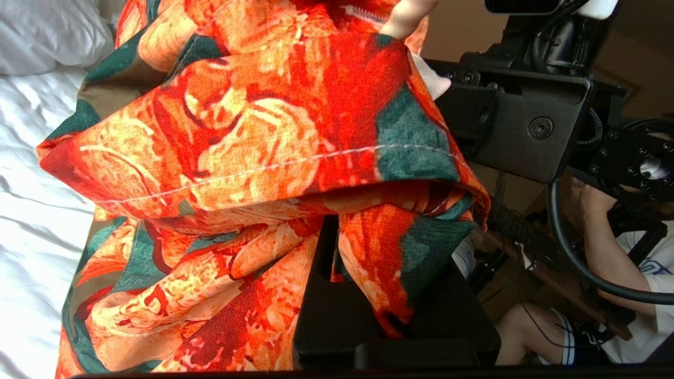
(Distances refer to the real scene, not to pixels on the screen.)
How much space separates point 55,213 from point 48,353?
0.234 m

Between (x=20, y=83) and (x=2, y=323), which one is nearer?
(x=2, y=323)

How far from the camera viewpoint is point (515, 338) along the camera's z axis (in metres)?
1.123

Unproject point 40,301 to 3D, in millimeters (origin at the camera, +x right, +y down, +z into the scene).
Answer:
(-350, 130, 397)

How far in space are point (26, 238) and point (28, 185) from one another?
12.1cm

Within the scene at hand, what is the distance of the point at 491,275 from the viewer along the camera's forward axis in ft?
3.992

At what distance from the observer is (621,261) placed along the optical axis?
89.6 cm

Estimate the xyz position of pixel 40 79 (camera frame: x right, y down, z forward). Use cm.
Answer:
(-67.7, -25.9, 77.0)

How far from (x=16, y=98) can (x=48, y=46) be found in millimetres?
163

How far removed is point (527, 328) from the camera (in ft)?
3.595

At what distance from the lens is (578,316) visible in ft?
3.450

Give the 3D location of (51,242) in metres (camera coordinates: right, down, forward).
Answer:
(-0.394, 0.070, 0.465)

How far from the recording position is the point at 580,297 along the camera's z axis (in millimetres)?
877

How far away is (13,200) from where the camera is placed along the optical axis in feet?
1.610

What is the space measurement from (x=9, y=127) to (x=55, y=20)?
323 mm

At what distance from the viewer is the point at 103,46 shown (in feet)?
2.982

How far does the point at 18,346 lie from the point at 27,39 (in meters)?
0.684

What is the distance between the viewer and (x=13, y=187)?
50.9cm
